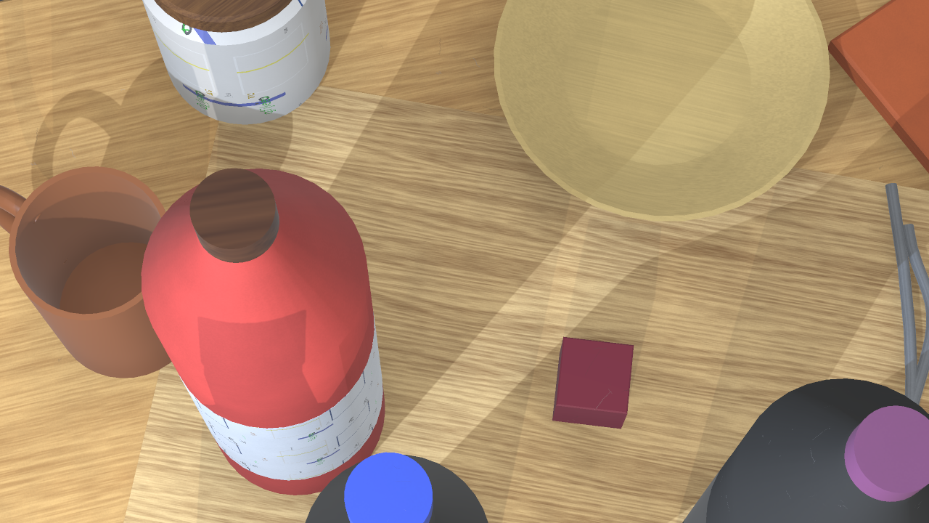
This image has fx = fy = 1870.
Q1. quick q: the plate at (x=663, y=98) farther from cam than the bottle at (x=270, y=325)?
A1. yes

Q2. Depth to pixel (x=181, y=112), please.
A2. 99.9cm

Q3. Tell me the distance from the camera to the block at (x=593, y=383).
A3. 92.0cm

Q4. what is distance of pixel (x=747, y=54) to the camera
A4. 100.7cm

Q5. Calculate the distance from the block at (x=593, y=383) to the plate at (x=663, y=98).
A5. 17.2cm

